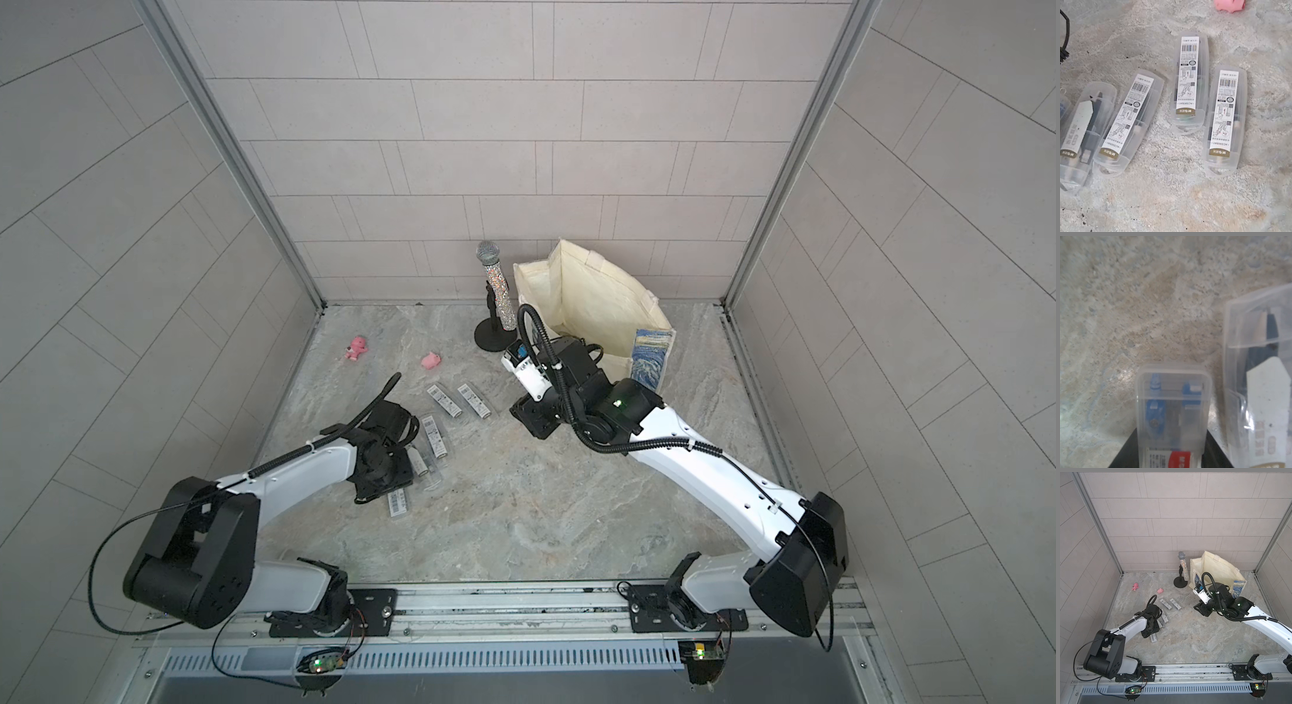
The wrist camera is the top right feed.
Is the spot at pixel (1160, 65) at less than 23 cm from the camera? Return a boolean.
False
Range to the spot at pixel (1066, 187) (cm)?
36.9 cm
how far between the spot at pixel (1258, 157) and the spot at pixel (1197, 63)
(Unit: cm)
14.6 cm
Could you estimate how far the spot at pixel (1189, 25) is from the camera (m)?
0.459 m
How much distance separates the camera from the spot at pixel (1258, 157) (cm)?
35.2 cm
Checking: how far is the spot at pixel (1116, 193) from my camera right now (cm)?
35.8 cm
